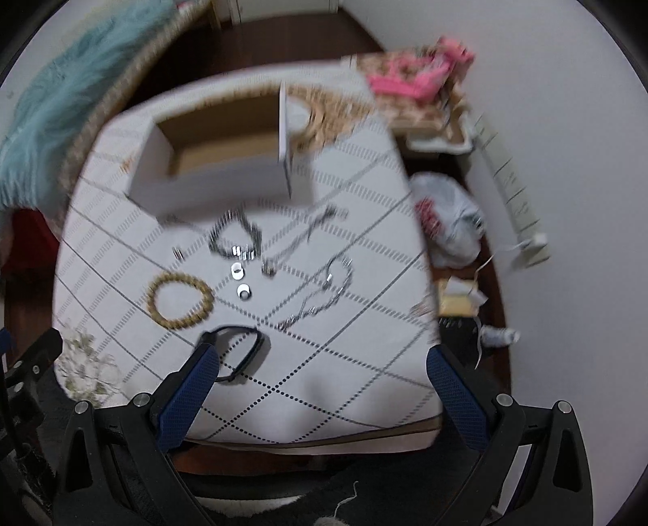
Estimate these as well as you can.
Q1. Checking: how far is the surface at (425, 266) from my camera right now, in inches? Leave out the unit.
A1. 10.0

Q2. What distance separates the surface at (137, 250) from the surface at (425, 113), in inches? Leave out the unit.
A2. 31.4

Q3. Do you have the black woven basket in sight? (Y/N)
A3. N

